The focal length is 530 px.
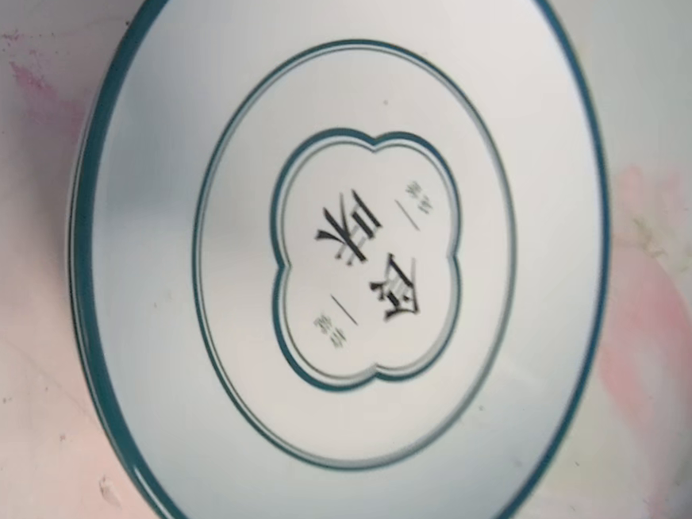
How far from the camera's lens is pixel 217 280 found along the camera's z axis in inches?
6.17

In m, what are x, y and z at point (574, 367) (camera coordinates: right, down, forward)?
(0.081, 0.039, 0.224)

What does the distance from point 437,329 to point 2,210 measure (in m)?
0.152

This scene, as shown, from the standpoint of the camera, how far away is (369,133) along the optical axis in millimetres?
188

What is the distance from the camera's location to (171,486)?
132 mm

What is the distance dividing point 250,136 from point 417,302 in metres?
0.084

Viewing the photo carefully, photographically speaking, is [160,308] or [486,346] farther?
[486,346]

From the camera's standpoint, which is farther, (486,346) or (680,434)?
(680,434)

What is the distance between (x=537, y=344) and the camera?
8.72 inches

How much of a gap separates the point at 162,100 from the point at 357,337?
0.321 feet

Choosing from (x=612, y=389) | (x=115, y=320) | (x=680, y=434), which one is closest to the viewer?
(x=115, y=320)

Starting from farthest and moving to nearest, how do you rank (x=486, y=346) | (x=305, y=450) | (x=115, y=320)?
1. (x=486, y=346)
2. (x=305, y=450)
3. (x=115, y=320)

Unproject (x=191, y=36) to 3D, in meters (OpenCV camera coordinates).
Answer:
(-0.043, -0.056, 0.142)

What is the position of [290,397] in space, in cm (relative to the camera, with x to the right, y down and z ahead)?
(-1.9, 4.2, 17.0)

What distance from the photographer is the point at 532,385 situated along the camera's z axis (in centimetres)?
21.9

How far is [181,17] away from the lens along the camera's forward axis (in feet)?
0.454

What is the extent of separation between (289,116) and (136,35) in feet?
0.178

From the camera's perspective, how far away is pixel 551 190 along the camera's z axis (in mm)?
221

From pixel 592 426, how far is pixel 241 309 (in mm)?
217

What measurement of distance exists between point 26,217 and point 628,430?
31.4 cm

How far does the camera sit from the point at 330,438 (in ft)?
0.583

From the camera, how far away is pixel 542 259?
0.222 m

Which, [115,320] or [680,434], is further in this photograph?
[680,434]
